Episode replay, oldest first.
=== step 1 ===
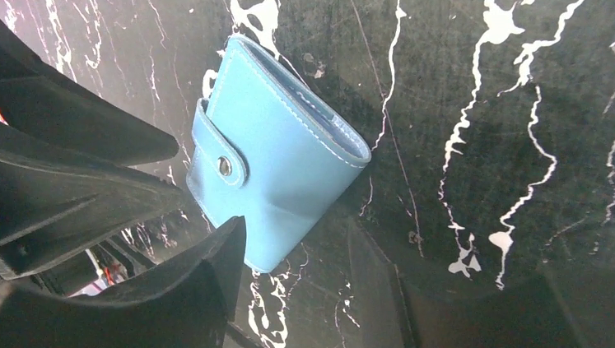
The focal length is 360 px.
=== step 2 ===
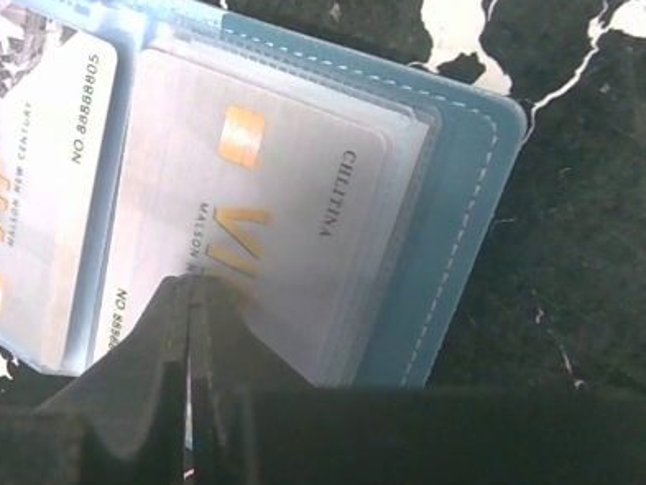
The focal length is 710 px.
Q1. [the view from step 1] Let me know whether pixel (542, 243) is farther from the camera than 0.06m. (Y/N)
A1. Y

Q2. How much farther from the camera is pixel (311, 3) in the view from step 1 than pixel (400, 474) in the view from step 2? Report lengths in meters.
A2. 0.096m

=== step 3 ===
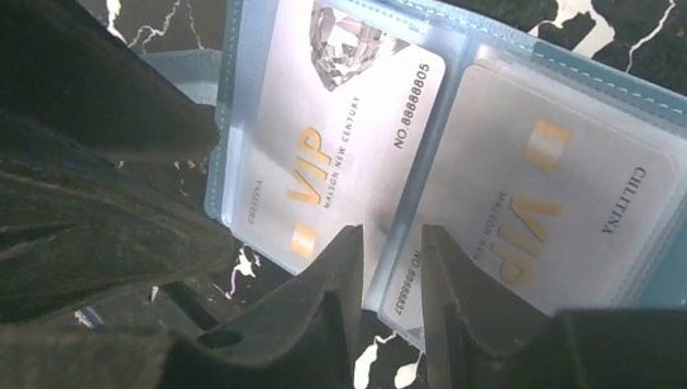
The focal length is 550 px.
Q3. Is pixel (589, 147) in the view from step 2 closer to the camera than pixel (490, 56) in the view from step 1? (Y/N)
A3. N

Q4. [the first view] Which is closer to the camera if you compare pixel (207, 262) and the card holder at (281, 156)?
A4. Pixel (207, 262)

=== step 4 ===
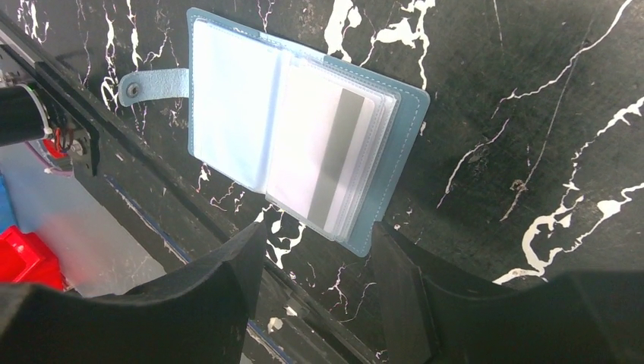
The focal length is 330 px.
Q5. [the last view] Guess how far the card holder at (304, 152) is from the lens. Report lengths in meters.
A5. 0.190m

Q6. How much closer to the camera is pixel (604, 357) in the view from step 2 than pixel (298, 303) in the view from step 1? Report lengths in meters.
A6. 0.087m

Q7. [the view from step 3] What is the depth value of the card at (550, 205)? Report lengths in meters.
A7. 0.132m

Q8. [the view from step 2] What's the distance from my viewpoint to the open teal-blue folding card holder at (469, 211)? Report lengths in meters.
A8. 0.132m

